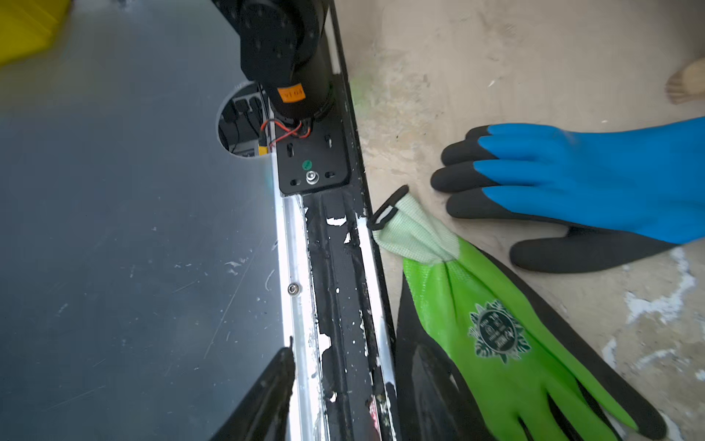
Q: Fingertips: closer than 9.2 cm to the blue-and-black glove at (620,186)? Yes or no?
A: No
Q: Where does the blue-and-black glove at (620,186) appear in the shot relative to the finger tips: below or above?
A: Above
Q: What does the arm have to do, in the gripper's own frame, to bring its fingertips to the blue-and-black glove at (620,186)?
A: Right 18.2 cm, then up 3.2 cm, then forward 9.8 cm
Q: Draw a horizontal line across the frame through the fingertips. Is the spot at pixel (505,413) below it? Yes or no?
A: Yes
